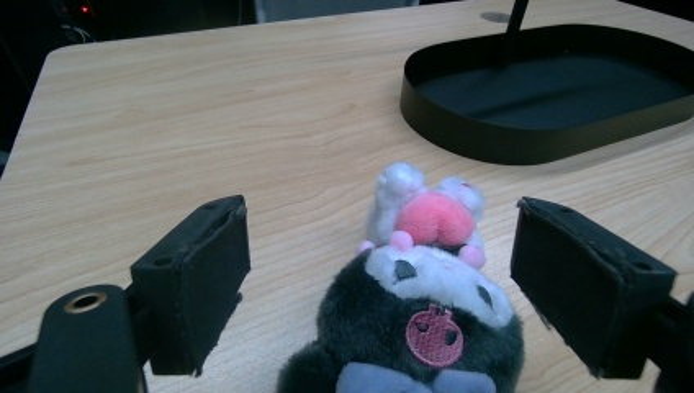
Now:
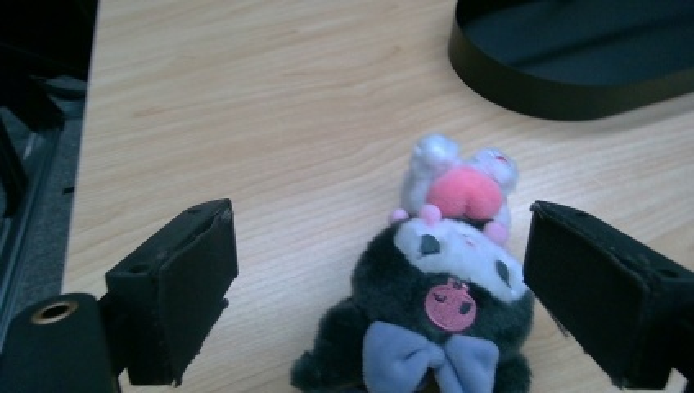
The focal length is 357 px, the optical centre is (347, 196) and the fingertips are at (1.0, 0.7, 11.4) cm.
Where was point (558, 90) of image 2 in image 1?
[507, 135]
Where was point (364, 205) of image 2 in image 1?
[326, 248]
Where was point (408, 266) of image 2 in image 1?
[383, 292]
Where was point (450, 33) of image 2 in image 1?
[401, 94]
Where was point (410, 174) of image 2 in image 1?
[375, 205]
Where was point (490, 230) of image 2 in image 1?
[465, 253]
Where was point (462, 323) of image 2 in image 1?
[449, 355]
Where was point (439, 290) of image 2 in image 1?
[420, 318]
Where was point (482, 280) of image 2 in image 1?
[465, 304]
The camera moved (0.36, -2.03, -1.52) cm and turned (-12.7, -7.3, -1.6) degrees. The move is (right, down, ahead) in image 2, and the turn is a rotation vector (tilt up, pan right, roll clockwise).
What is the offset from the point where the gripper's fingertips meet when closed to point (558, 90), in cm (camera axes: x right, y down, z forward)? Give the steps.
In image 1: (507, 135)
Lens distortion: small
With the camera's turn undone = (507, 135) rotated by (12.7, 7.3, 1.6) degrees = (582, 47)
Shift in y = 47 − 90 = -43 px
Pixels from centre = 47 − 196 = -149 px
Depth = (focal length × move down − pixels from centre × move ahead) ÷ shift = (357 × (-2.03) − (-149) × (-1.52)) ÷ (-43) = (-724.71 − 226.48) ÷ (-43) = -951.19 ÷ (-43) = 22.1 cm
Right of the camera ≈ 13.3 cm
Down from the camera ≈ -6.6 cm
Offset = (right, down, depth) − fingertips = (13.3, -6.6, 22.1) − (1.0, 0.7, 11.4) = (12.3, -7.3, 10.7) cm
Between the fingers? no
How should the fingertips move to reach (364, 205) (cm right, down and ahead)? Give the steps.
In image 1: (326, 248)
Lens distortion: small
With the camera's turn undone = (326, 248) rotated by (12.7, 7.3, 1.6) degrees = (371, 168)
Shift in y = 168 − 205 = -37 px
Pixels from centre = 168 − 196 = -28 px
Depth = (focal length × move down − pixels from centre × move ahead) ÷ shift = (357 × (-2.03) − (-28) × (-1.52)) ÷ (-37) = (-724.71 − 42.56) ÷ (-37) = -767.27 ÷ (-37) = 20.7 cm
Right of the camera = (x − centre x) × depth ÷ focal length = (364 − 347) × 20.7 ÷ 357 = 1.0 cm
Down from the camera = (y − centre y) × depth ÷ focal length = (205 − 196) × 20.7 ÷ 357 = 0.5 cm
Offset = (right, down, depth) − fingertips = (1.0, 0.5, 20.7) − (1.0, 0.7, 11.4) = (0.0, -0.2, 9.3) cm
Between the fingers? no
